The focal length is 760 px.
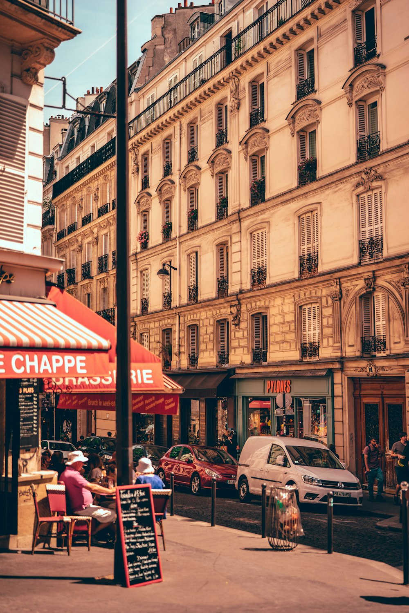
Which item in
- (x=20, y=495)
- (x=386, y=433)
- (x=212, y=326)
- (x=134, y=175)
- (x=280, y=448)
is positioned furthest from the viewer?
(x=134, y=175)

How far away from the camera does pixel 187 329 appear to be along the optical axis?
36.3 metres

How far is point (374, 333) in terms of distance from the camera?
24.8 m

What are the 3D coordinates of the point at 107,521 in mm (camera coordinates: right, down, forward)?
(-1473, 3274, 11570)

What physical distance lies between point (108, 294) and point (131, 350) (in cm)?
3450

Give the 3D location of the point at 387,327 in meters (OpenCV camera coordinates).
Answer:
(5.76, 0.65, 23.86)

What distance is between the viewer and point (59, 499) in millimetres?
11344

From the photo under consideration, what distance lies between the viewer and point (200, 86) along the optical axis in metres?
35.1

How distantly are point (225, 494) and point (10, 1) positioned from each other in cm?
1594

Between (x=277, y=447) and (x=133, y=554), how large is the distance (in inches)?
457

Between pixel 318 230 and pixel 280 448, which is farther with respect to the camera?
pixel 318 230

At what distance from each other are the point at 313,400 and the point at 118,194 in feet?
64.0

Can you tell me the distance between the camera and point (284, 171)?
96.2 ft

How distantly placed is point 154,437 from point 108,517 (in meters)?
27.6

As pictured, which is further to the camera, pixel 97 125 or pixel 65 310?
pixel 97 125

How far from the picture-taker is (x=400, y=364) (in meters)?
23.2

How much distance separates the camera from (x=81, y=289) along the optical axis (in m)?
50.2

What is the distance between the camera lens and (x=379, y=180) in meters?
24.5

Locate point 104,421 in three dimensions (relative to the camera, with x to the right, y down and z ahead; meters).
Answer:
(-6.06, 6.95, 46.00)

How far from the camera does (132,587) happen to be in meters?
8.82

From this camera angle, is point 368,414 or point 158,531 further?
point 368,414

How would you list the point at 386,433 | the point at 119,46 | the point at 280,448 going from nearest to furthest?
1. the point at 119,46
2. the point at 280,448
3. the point at 386,433

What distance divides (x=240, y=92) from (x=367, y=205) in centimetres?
1035
